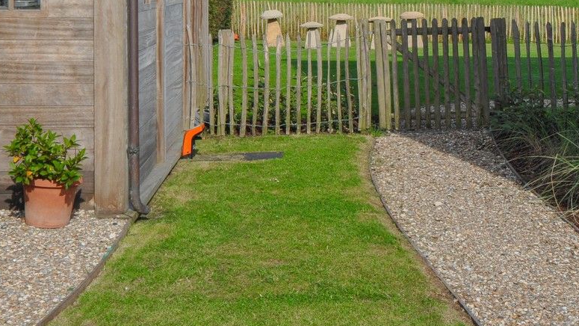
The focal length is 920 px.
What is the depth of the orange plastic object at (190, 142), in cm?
996.9
